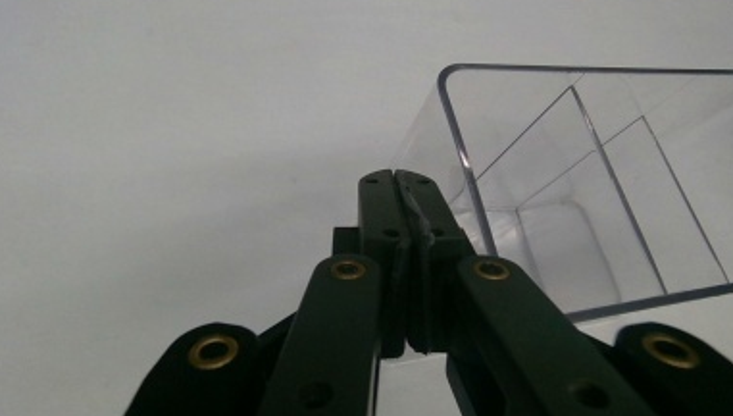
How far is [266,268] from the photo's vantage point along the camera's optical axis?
17.2cm

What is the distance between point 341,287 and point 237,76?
16.1 centimetres

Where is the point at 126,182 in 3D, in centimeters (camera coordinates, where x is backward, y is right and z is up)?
(-17.2, -10.0, 1.1)

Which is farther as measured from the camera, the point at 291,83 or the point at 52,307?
the point at 291,83

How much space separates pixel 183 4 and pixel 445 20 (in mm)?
145

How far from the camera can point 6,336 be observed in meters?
0.143

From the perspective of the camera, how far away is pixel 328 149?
0.648ft

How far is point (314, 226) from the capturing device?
7.22 inches

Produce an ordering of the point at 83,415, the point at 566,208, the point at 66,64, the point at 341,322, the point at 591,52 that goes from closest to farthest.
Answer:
the point at 341,322 < the point at 83,415 < the point at 66,64 < the point at 566,208 < the point at 591,52

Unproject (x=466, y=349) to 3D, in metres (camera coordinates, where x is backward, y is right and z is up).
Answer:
(-0.076, 0.018, -0.026)

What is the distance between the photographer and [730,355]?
0.207m

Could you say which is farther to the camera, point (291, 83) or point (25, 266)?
point (291, 83)

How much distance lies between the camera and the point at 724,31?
0.317 metres

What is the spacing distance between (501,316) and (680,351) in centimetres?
2.6

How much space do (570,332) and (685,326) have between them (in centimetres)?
19.9

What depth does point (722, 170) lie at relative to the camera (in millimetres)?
257

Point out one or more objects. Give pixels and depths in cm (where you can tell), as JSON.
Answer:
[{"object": "white table", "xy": [170, 116], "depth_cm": 18.5}, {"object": "clear divided box", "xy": [599, 178]}]

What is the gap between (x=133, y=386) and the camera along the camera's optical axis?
0.146 metres
